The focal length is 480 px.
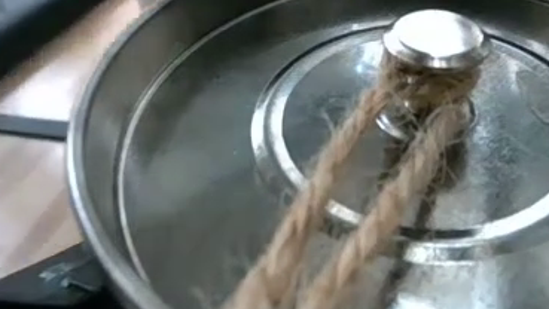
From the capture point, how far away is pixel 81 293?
0.218ft

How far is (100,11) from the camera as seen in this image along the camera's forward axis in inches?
18.37

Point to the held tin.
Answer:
(442, 164)

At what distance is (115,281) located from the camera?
6.9cm

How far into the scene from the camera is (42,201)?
0.941ft

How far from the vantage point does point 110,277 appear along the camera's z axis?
7.0 cm

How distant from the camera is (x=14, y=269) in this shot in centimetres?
25.4
